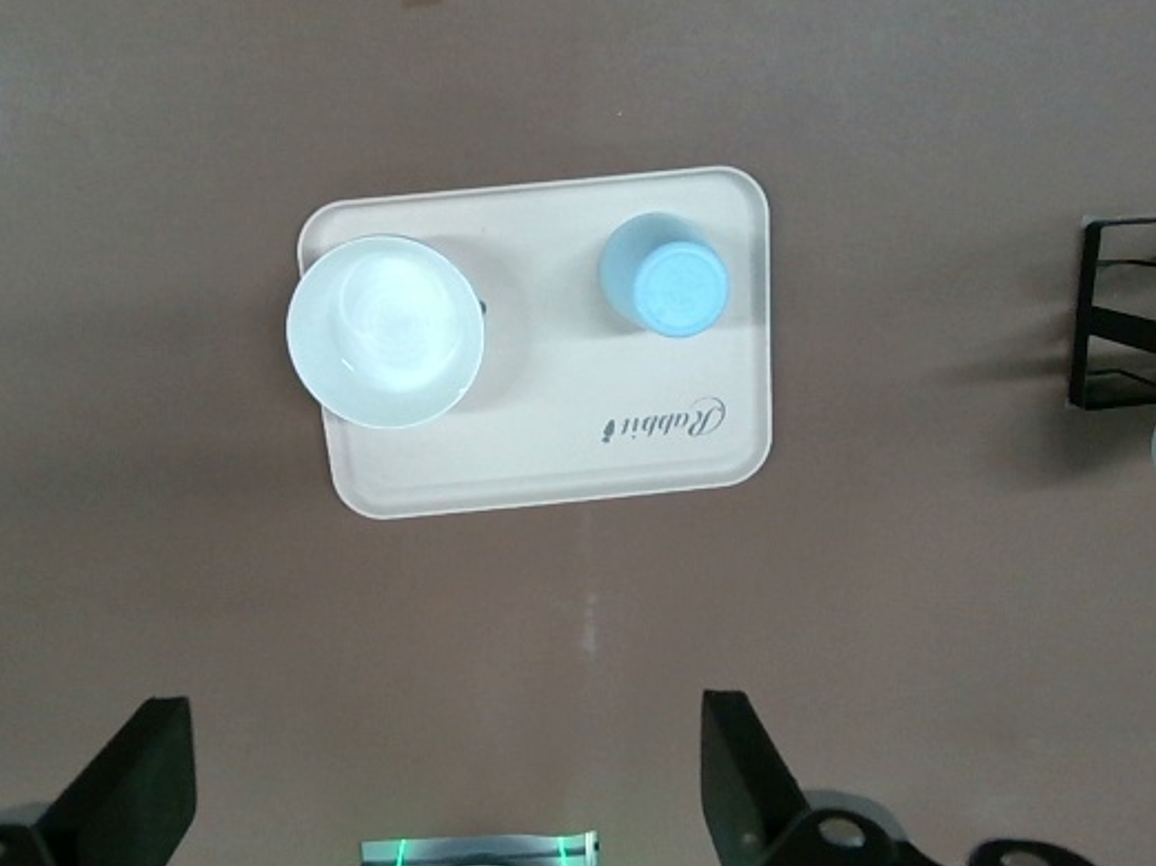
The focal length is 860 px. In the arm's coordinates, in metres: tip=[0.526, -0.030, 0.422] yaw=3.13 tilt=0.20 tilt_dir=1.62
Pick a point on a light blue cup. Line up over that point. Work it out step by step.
Light blue cup: at (664, 280)
Going straight down, the gripper lands at: (480, 315)
Offset right in the picture ≈ 0.105 m
Offset up in the picture ≈ 0.023 m
Picture right, in the arm's axes = (cos(yaw), sin(yaw)) = (cos(3.13), sin(3.13)) = (-1.000, 0.012)
Picture up, in the arm's axes = (-sin(yaw), cos(yaw)) = (-0.012, -1.000)
Move = offset right × picture right + offset up × picture up = 0.105 × (-1.000, 0.012) + 0.023 × (-0.012, -1.000) = (-0.105, -0.022) m
New position = tip + move = (0.526, -0.030) + (-0.105, -0.022) = (0.421, -0.052) m
Length of the move = √((-0.105)² + (-0.022)²) = 0.107 m
Lined up already (within 0.02 m)? 0.107 ≥ 0.02, so no
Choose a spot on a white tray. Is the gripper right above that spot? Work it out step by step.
White tray: at (584, 407)
Going straight down, the gripper lands at: (480, 315)
Offset right in the picture ≈ 0.069 m
Offset up in the picture ≈ -0.078 m
Picture right, in the arm's axes = (cos(yaw), sin(yaw)) = (cos(3.13), sin(3.13)) = (-1.000, 0.012)
Picture up, in the arm's axes = (-sin(yaw), cos(yaw)) = (-0.012, -1.000)
Move = offset right × picture right + offset up × picture up = 0.069 × (-1.000, 0.012) + (-0.078) × (-0.012, -1.000) = (-0.068, 0.079) m
New position = tip + move = (0.526, -0.030) + (-0.068, 0.079) = (0.458, 0.049) m
Length of the move = √((-0.068)² + 0.079²) = 0.104 m
Lined up (within 0.02 m)? 0.104 ≥ 0.02, so no
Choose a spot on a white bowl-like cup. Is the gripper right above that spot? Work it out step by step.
White bowl-like cup: at (382, 314)
Going straight down, the gripper lands at: (480, 315)
Offset right in the picture ≈ -0.064 m
Offset up in the picture ≈ -0.007 m
Picture right, in the arm's axes = (cos(yaw), sin(yaw)) = (cos(3.13), sin(3.13)) = (-1.000, 0.012)
Picture up, in the arm's axes = (-sin(yaw), cos(yaw)) = (-0.012, -1.000)
Move = offset right × picture right + offset up × picture up = -0.064 × (-1.000, 0.012) + (-0.007) × (-0.012, -1.000) = (0.064, 0.006) m
New position = tip + move = (0.526, -0.030) + (0.064, 0.006) = (0.590, -0.024) m
Length of the move = √(0.064² + 0.006²) = 0.064 m
Lined up (within 0.02 m)? 0.064 ≥ 0.02, so no
